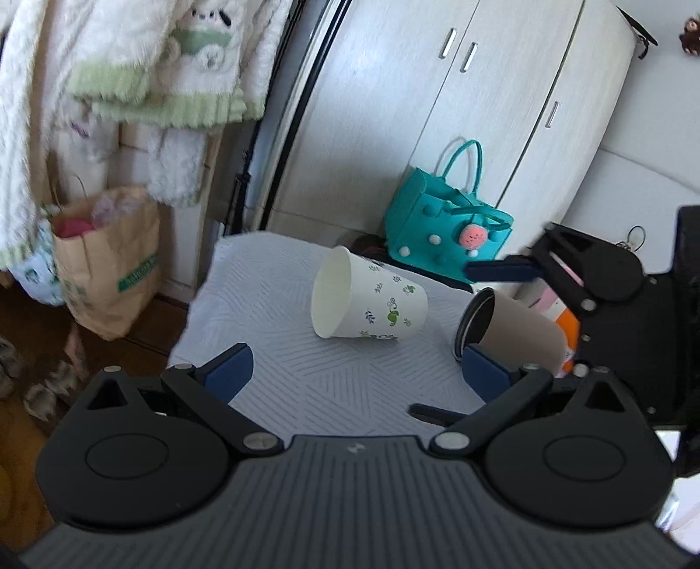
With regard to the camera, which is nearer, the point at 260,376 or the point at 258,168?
the point at 260,376

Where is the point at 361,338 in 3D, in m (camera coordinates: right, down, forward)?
(0.005, 0.057, 0.266)

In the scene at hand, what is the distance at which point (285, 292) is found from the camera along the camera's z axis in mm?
276

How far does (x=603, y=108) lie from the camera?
811 mm

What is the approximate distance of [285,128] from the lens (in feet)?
2.392

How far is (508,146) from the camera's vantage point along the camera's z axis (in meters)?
0.853

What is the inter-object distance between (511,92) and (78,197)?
1417 millimetres

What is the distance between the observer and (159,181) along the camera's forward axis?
0.692m

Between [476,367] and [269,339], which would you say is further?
[269,339]

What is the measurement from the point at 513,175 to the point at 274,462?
3.458 feet

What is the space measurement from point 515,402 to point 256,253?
0.273m

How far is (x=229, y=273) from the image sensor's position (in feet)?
0.859

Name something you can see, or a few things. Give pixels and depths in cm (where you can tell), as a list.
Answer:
- brown cup (512, 333): 25.5 cm
- orange cup (569, 328)
- pale patterned table (271, 307): 25.4 cm
- brown paper bag (105, 272): 59.9 cm
- teal bag (446, 237): 75.3 cm

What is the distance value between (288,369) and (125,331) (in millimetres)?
773

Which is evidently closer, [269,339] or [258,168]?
[269,339]

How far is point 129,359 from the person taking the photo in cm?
72.1

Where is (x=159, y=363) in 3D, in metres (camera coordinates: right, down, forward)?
(-0.540, 0.261, 0.757)

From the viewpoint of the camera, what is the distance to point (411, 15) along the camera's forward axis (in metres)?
0.615
